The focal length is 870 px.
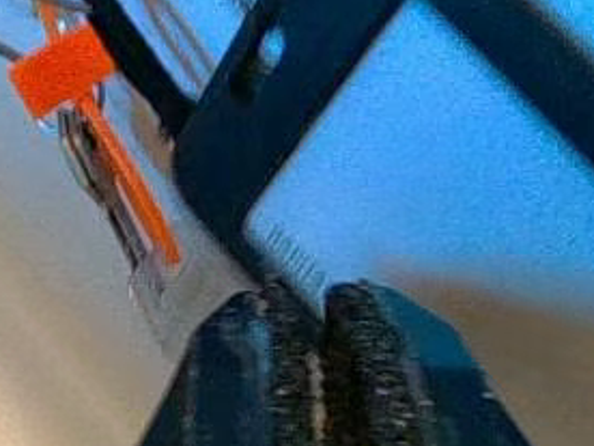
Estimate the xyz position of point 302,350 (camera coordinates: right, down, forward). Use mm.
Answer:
(0, 13, 88)

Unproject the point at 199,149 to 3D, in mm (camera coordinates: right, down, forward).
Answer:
(-17, -12, 146)

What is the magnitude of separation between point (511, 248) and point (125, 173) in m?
0.092

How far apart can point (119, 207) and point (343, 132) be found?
0.253 feet

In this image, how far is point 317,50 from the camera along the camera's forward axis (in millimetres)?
111

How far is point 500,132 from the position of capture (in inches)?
3.85

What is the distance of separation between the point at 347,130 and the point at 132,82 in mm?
58

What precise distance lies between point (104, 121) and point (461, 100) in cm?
9.5

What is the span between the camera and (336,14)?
10.7 centimetres

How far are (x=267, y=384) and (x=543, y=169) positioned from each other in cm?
4.0

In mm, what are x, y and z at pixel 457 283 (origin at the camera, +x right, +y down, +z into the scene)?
(21, 8, 116)

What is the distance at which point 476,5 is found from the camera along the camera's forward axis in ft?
0.310

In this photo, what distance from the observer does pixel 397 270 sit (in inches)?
4.85

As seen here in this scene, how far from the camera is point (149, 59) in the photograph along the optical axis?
0.156m

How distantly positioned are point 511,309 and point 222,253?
6.1cm

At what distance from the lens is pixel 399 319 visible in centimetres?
9.4

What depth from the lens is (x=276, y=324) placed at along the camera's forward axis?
91 millimetres

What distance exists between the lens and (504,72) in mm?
95
